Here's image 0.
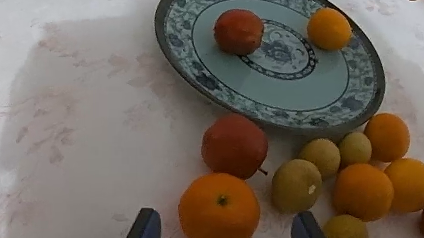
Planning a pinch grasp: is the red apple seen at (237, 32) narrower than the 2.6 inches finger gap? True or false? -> True
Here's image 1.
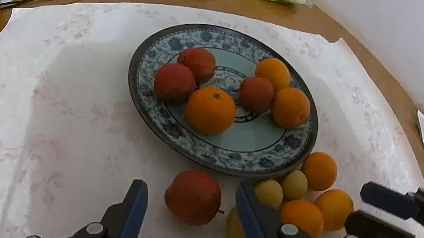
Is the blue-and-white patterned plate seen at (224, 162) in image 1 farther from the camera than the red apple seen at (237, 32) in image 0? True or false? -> False
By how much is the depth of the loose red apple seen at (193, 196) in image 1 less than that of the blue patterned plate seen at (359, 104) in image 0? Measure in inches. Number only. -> 3.4
